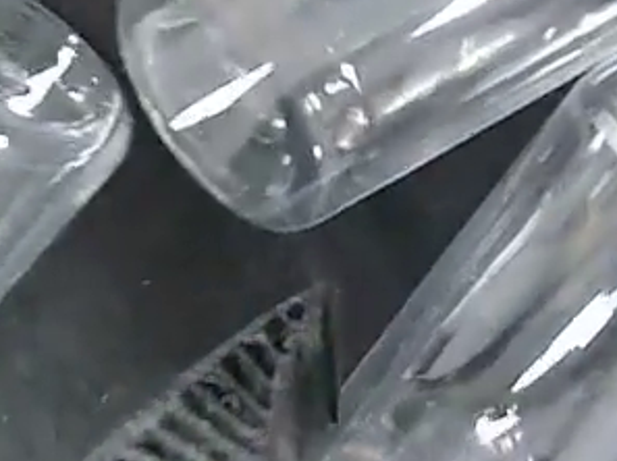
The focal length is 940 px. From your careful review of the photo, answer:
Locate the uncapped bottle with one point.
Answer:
(607,306)

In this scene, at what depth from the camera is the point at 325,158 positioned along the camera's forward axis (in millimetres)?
134

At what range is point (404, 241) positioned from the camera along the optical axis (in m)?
0.155

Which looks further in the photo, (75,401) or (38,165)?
(75,401)

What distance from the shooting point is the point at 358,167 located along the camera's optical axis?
0.135 meters

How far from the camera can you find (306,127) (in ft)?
0.430

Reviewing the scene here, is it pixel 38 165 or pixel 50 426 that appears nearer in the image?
pixel 38 165

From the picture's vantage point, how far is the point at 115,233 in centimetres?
17.5

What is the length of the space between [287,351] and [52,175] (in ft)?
0.166

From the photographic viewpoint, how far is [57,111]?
15.0 cm

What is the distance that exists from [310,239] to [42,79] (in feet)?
0.161

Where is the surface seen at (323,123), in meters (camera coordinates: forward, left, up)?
(0.131, -0.002, 0.015)

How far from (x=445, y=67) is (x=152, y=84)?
39 mm

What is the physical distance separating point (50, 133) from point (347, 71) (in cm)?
4.9

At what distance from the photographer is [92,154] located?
15.3 cm

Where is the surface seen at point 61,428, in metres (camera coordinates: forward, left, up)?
(0.195, 0.048, -0.039)

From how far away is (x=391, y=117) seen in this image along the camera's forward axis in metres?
0.130
